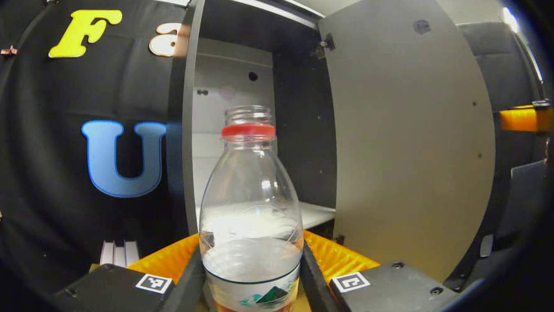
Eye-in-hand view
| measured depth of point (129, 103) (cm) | 55 |
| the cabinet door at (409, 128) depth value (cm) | 33 |
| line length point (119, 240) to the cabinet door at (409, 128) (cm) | 93 |
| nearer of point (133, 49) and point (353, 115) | point (353, 115) |
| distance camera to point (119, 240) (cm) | 49 |
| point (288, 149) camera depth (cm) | 66 |
